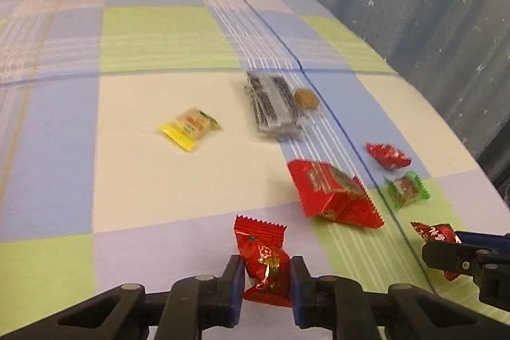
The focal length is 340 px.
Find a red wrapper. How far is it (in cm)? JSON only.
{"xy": [328, 193], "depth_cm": 20.9}
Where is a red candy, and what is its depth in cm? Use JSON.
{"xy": [391, 159], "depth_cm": 28.3}
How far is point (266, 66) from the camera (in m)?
0.359
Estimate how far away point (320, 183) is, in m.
0.217
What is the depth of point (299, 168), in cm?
23.2
